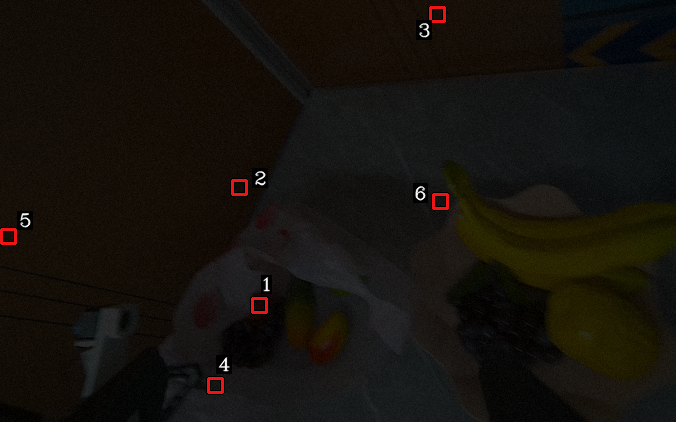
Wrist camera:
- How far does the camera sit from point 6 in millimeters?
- approx. 527 mm
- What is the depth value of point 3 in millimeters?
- approx. 516 mm
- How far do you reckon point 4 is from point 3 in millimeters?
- approx. 610 mm
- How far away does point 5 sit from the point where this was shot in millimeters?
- approx. 510 mm
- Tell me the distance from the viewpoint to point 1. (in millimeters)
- approx. 597 mm
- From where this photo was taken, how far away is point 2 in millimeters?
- approx. 818 mm
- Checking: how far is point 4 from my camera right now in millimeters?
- approx. 378 mm
